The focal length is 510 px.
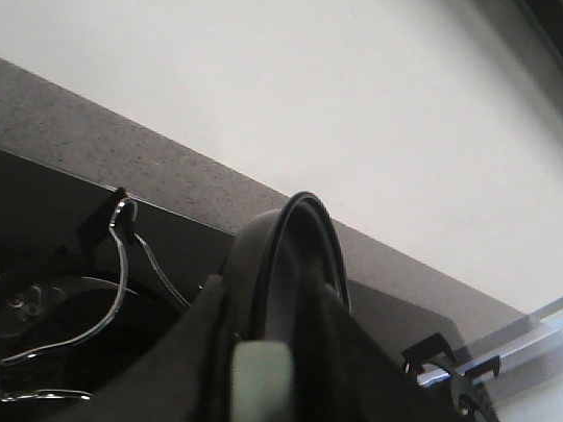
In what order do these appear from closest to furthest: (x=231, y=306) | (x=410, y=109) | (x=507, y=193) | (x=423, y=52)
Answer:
(x=231, y=306)
(x=423, y=52)
(x=410, y=109)
(x=507, y=193)

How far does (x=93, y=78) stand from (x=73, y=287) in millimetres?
205

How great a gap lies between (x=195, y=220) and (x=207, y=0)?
0.612 ft

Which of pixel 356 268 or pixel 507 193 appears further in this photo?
pixel 507 193

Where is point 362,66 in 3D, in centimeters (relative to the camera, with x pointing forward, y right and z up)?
(48.6, 7.7, 13.8)

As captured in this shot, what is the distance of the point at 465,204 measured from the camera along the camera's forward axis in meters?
0.725

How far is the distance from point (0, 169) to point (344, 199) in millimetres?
412

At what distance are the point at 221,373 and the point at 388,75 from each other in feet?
1.507

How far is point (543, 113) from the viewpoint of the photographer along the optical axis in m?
0.609

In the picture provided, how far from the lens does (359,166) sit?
604 millimetres

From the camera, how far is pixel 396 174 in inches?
24.93

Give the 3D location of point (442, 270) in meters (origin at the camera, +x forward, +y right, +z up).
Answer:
(0.858, 0.267, -0.098)

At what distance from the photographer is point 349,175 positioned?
24.23 inches

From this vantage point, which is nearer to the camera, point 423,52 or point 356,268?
point 423,52

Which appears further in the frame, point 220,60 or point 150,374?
point 220,60

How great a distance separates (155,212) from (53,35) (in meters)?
0.159

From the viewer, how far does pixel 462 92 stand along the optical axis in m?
0.547

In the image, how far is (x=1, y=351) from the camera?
0.252m

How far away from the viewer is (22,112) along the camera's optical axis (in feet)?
1.248

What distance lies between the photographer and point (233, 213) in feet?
1.710

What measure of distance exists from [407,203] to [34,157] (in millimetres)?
474

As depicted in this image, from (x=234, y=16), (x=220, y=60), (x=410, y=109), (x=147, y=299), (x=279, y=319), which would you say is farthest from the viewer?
(x=410, y=109)

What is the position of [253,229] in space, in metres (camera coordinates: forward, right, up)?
(0.176, -0.010, -0.006)
